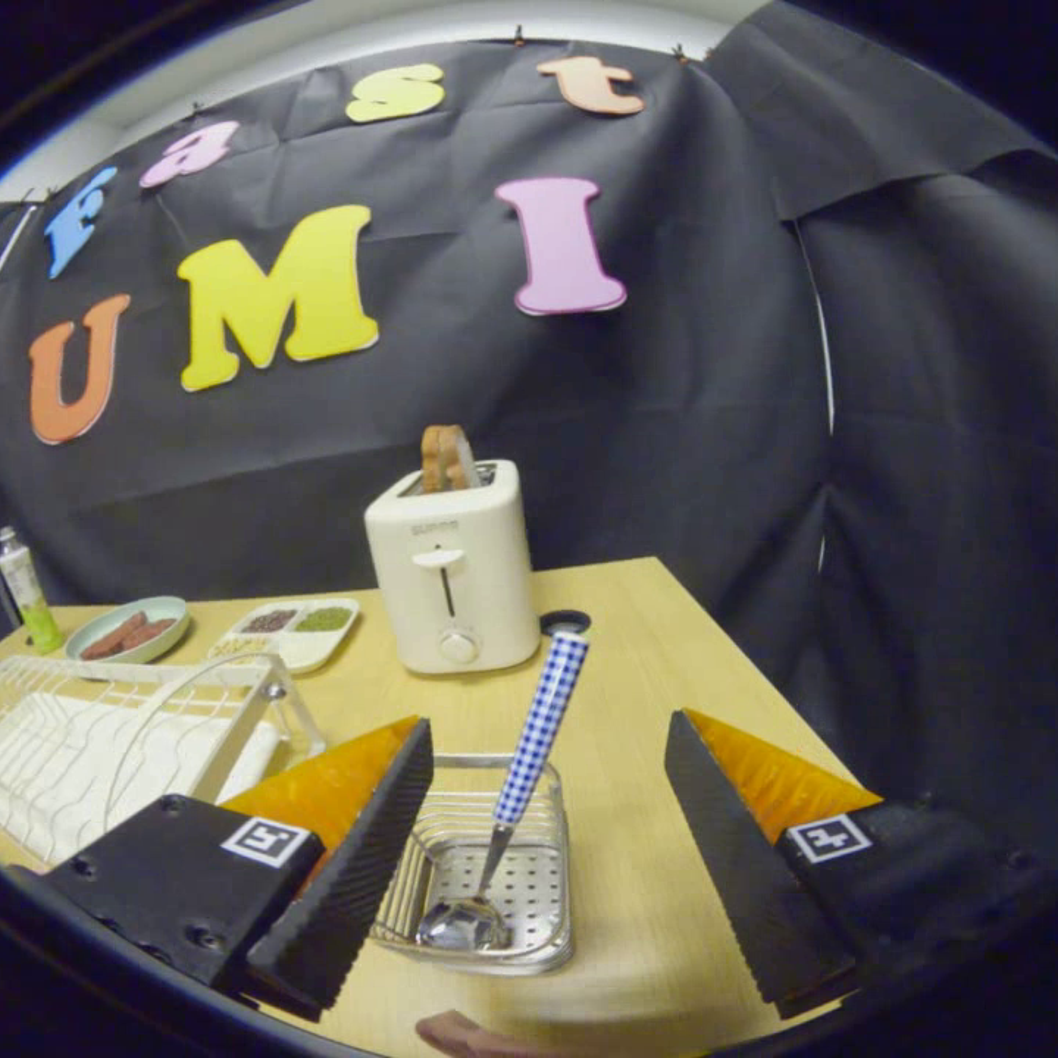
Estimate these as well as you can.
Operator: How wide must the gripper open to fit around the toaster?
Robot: 124 mm
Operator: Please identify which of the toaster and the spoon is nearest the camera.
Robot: The spoon
